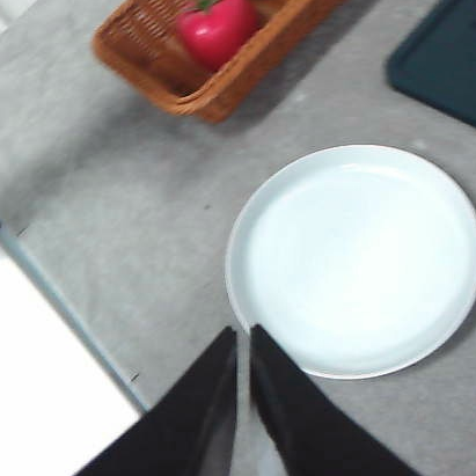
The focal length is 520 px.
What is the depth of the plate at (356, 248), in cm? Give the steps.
Physical size ≈ 18.6 cm
Opposite edges: (257, 189), (457, 328)
Size in pixels = √((457 - 257)² + (328 - 189)²) = 244 px
Depth = focal length · physical size / size in pixels = 520 · 18.6 / 244 = 39.6 cm
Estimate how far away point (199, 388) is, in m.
0.091
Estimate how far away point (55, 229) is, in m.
0.528
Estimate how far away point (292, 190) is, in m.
0.438
